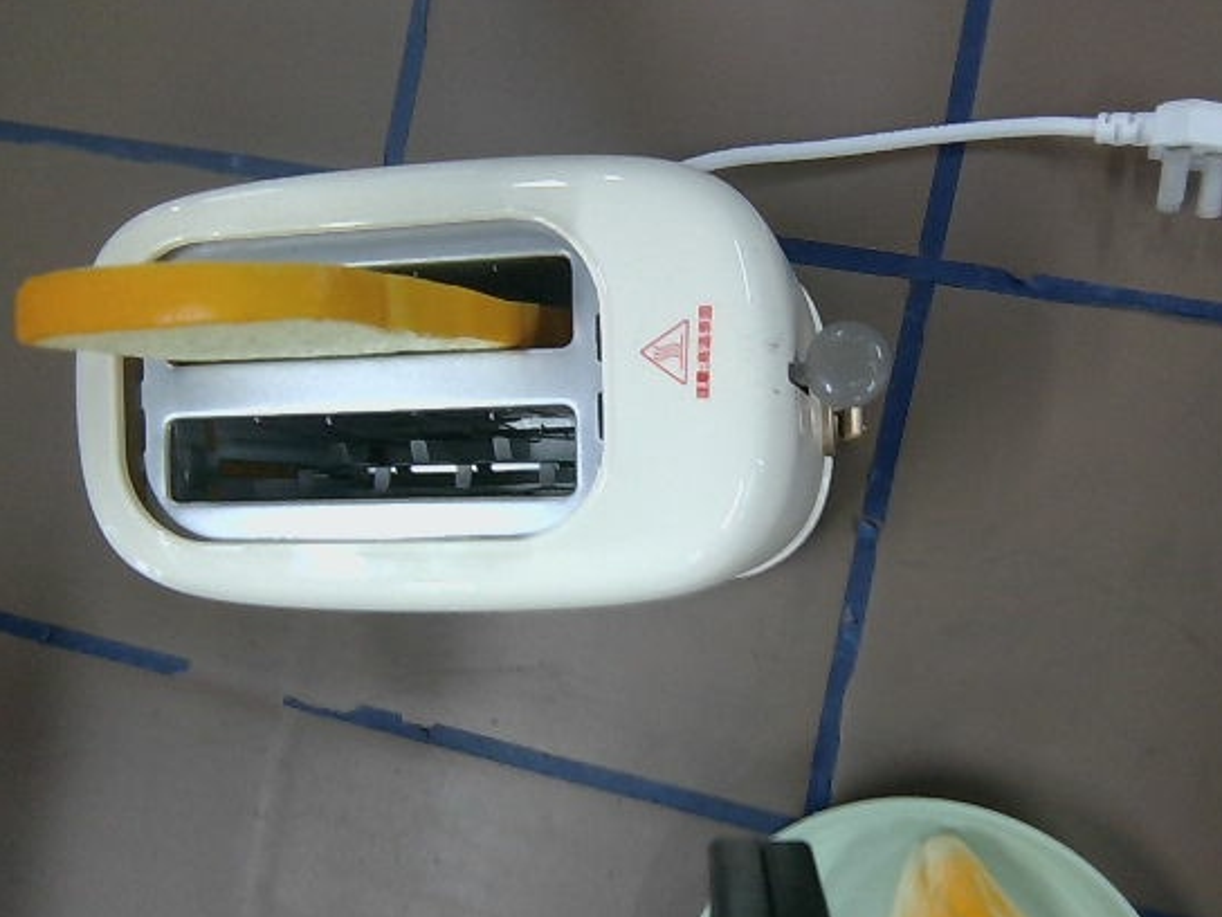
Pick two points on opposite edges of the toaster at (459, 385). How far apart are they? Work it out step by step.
Physical span ~ 22.0 cm
Edges: (77, 405), (799, 369)
Apparent span = sqrt((799 - 77)**2 + (405 - 369)**2) = 723 px
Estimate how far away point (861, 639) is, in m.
0.434
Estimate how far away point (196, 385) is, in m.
0.315
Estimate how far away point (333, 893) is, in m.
0.482
